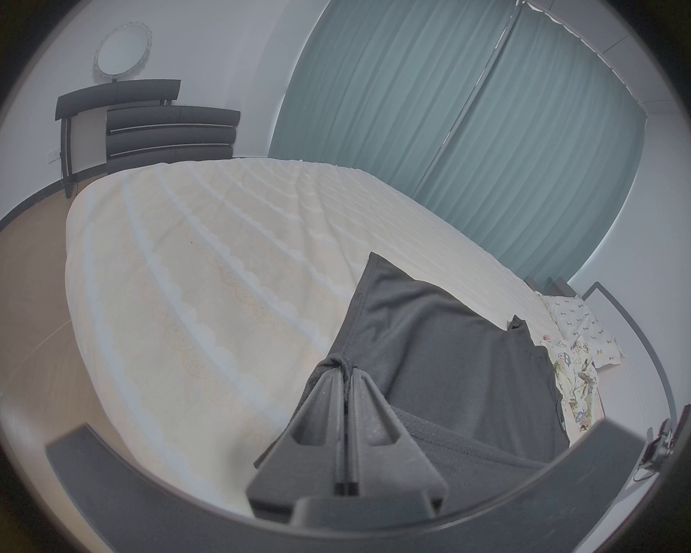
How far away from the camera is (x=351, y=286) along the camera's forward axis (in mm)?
253

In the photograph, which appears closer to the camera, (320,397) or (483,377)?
(320,397)

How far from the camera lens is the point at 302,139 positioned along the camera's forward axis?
65.60 inches

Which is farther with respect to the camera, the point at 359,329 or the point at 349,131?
the point at 349,131

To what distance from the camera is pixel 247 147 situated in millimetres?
1620

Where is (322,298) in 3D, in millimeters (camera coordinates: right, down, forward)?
(-26, 26, 220)

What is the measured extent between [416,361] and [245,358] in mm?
175

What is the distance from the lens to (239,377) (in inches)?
4.80

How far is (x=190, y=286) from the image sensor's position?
15.4cm

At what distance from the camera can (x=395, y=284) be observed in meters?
0.291

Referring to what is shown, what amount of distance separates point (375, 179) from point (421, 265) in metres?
0.965

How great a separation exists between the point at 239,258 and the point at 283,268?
0.056 m

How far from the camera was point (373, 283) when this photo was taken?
0.887ft

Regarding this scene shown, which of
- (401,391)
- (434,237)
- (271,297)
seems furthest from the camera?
(434,237)

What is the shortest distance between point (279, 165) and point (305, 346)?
2.046 feet

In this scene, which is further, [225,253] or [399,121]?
[399,121]

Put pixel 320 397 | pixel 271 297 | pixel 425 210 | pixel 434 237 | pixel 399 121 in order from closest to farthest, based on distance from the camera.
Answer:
1. pixel 320 397
2. pixel 271 297
3. pixel 434 237
4. pixel 425 210
5. pixel 399 121

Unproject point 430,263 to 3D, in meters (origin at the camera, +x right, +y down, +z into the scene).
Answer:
(0.218, -0.033, 0.446)

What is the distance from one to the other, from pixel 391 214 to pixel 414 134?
46.19 inches

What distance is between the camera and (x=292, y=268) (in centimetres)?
23.6

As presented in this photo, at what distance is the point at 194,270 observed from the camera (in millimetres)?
169

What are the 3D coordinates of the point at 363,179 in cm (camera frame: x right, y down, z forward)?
(10.4, -53.2, 95.9)

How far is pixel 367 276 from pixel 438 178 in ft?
4.861
